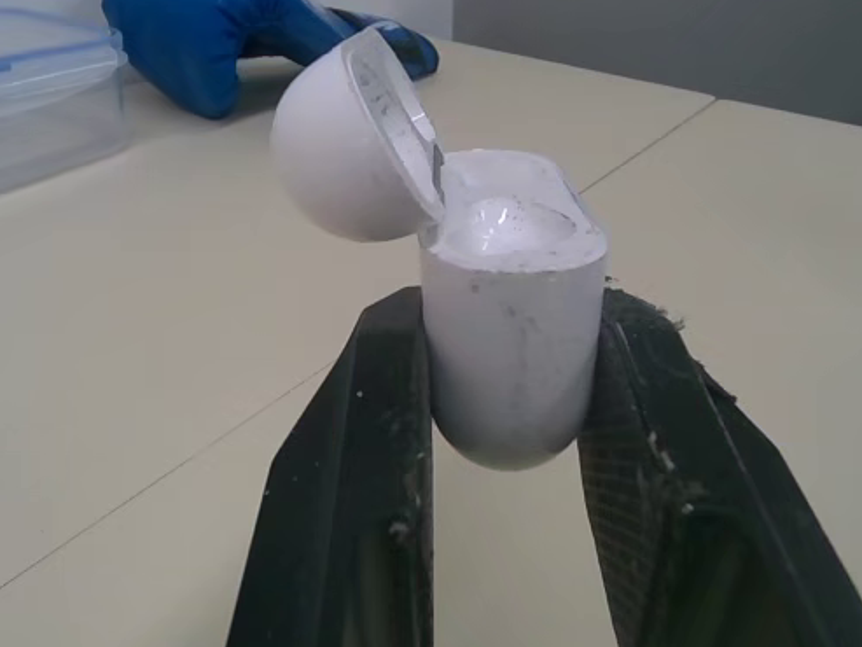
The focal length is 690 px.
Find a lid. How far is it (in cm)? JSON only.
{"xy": [357, 154], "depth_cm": 6.9}
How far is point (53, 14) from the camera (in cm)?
54.4
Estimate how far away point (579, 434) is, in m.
0.083
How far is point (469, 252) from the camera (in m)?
0.072
